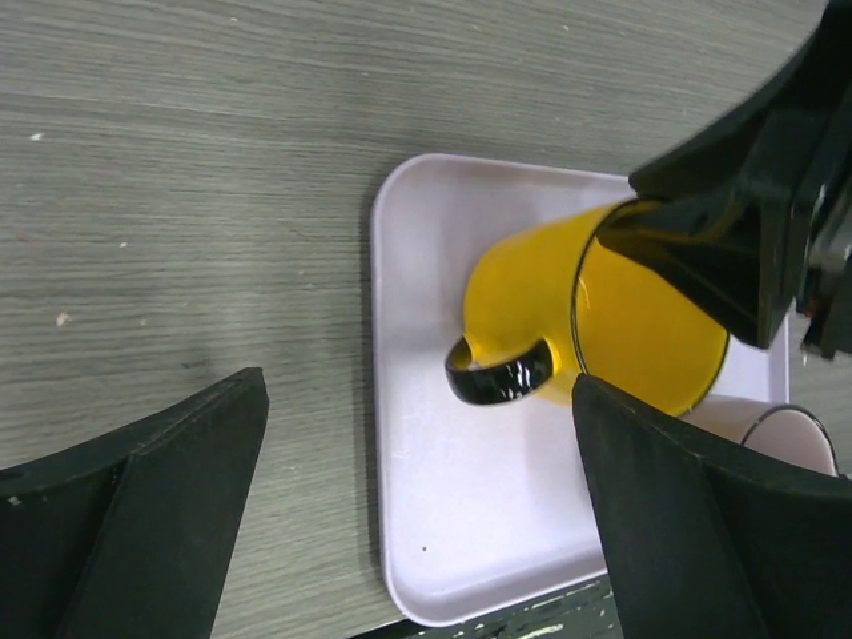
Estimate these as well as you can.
Can you see if the yellow cup near (561, 306) is left of the fingertips? True or false? Answer: False.
How far must the jaws travel forward to reach the level of the yellow cup near (561, 306)? Answer: 42 mm.
Camera distance of the beige cup near (782, 431)? Answer: 238 mm.
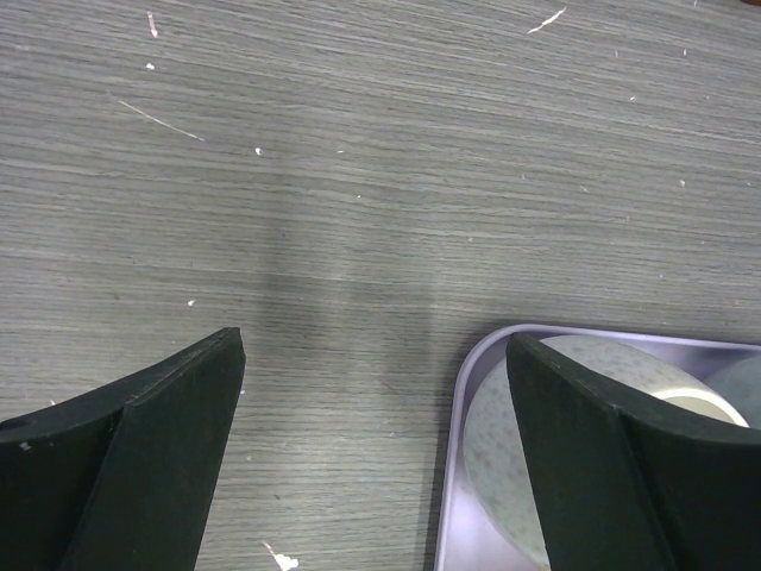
Can you see if the tray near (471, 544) is left of the fingertips? True or false? Answer: False.
Camera distance of the tray? Answer: 228 mm.
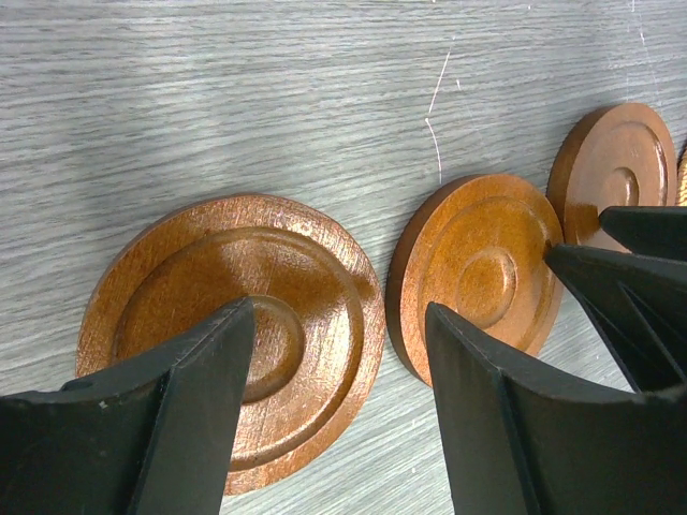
Can you see if the brown coaster near (271, 249) is left of the fingertips? True or false? Answer: True.
Camera distance of the brown coaster near (271, 249)? Answer: 145 mm.
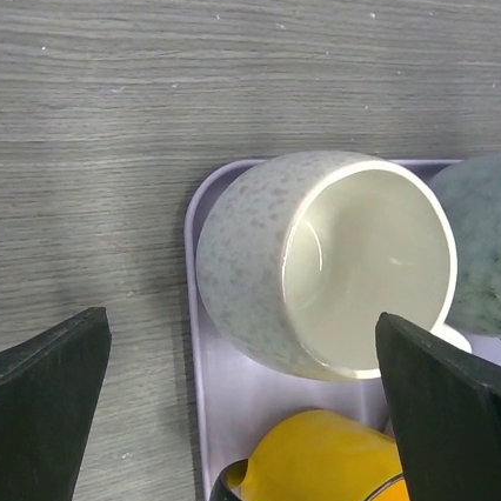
Can you see if the cream-white cup near (325, 240) is left of the fingertips? True or false? Answer: False.
Camera distance of the tray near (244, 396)? Answer: 239 mm.
